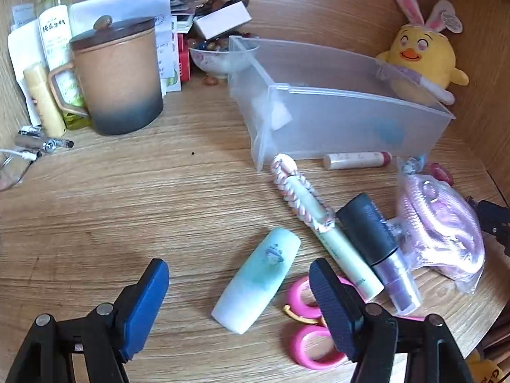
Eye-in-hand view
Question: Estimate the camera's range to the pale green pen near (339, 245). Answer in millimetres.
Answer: 141 millimetres

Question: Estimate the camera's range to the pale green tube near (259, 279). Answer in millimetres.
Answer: 125 millimetres

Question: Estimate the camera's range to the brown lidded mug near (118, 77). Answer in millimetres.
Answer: 172 millimetres

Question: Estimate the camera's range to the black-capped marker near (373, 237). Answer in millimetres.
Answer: 128 millimetres

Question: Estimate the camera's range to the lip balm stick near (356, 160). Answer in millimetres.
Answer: 200 millimetres

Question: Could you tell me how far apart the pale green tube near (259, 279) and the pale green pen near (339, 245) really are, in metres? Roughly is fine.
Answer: 0.06 metres

